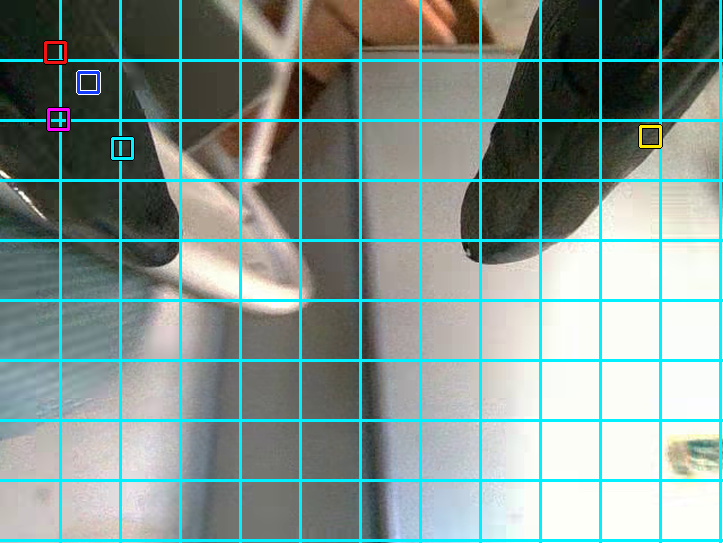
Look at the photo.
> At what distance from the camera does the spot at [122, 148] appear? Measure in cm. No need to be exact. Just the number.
8
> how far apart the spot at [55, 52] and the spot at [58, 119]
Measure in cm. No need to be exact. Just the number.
1
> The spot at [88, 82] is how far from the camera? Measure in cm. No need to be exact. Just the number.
7
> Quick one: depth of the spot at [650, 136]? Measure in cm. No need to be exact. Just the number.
6
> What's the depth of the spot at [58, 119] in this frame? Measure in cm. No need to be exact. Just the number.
6
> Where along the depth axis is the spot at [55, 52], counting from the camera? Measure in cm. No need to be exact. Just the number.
6
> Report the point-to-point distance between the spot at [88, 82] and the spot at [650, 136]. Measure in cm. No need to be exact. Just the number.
8
